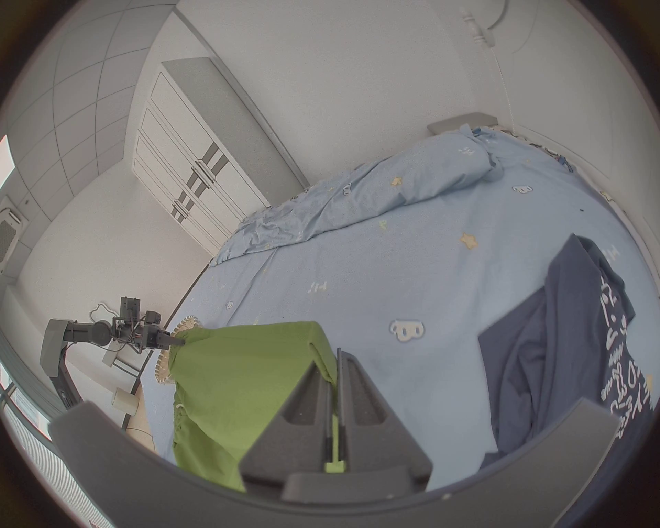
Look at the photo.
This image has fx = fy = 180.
Q1. Say whether the point at (x=317, y=242) sits closer to the lens than the point at (x=286, y=174) does.
(A) No (B) Yes
A1. B

Q2. Distance of the point at (x=336, y=160) from the lens?
(A) 139.2 centimetres (B) 84.1 centimetres
A2. A

Q3. Find the depth of the point at (x=426, y=342).
(A) 10.2 centimetres (B) 96.8 centimetres (C) 45.7 centimetres (D) 21.5 centimetres
A3. D

Q4. Less than 50 centimetres from the camera: is that where the point at (x=458, y=293) is?
(A) No (B) Yes
A4. B

Q5. From where this photo was taken, how far away is the point at (x=489, y=301)?
(A) 30.5 centimetres (B) 19.7 centimetres
A5. B

Q6. How far from the camera would you say the point at (x=312, y=161) is?
(A) 145.4 centimetres (B) 66.4 centimetres (C) 30.4 centimetres (D) 13.9 centimetres
A6. A

